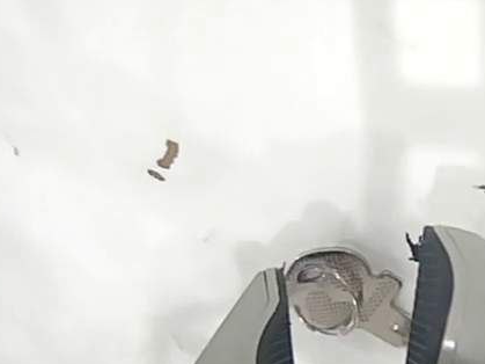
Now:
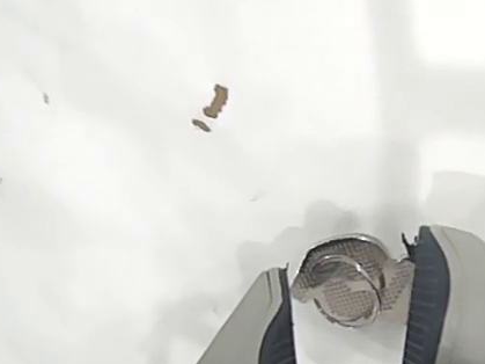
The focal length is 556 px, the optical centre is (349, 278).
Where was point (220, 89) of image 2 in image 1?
[171, 144]
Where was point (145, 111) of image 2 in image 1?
[108, 160]
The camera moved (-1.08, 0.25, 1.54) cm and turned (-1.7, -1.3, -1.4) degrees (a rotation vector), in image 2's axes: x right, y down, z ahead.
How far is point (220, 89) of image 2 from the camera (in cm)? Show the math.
Match in image 1: (171, 144)
Lens distortion: small
Corrected for the turn = (171, 144) rotated by (1.7, 1.3, 1.4) degrees = (187, 123)
Shift in y = 123 - 89 = 34 px
Pixels from centre = 123 - 278 = -155 px
Depth = (focal length * move down - pixels from centre * move ahead) / shift = (556 * 0.25 - (-155) * 1.54) / 34 = (139 - (-238.7)) / 34 = 377.7 / 34 = 11.1 cm
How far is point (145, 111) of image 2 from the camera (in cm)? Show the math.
Match in image 1: (108, 160)
Lens distortion: small
Corrected for the turn = (108, 160) rotated by (1.7, 1.3, 1.4) degrees = (124, 138)
Shift in y = 138 - 111 = 27 px
Pixels from centre = 138 - 278 = -140 px
Depth = (focal length * move down - pixels from centre * move ahead) / shift = (556 * 0.25 - (-140) * 1.54) / 27 = (139 - (-215.6)) / 27 = 354.6 / 27 = 13.1 cm
